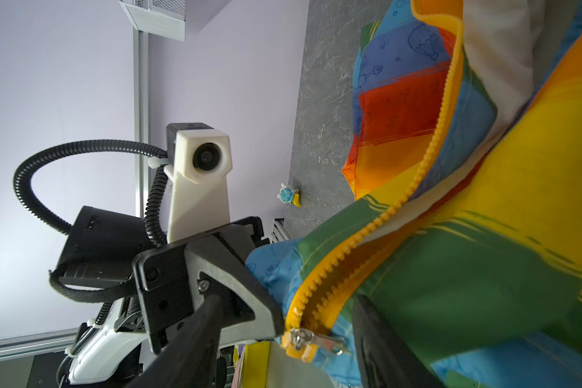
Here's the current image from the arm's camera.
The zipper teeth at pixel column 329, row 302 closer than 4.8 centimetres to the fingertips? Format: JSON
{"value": true}
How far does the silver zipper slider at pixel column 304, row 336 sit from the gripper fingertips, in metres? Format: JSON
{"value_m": 0.013}
